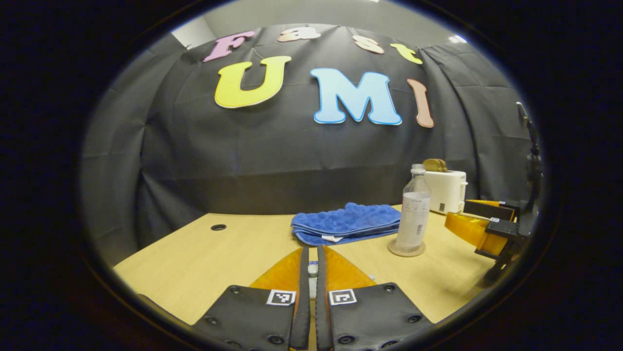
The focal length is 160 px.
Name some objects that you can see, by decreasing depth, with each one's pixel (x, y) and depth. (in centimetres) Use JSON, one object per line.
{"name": "blue letter M", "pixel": [373, 87], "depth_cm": 54.9}
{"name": "yellow letter U", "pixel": [228, 94], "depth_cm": 49.0}
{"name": "blue towel", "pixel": [355, 222], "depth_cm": 41.5}
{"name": "clear plastic bottle", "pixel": [416, 194], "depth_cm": 24.7}

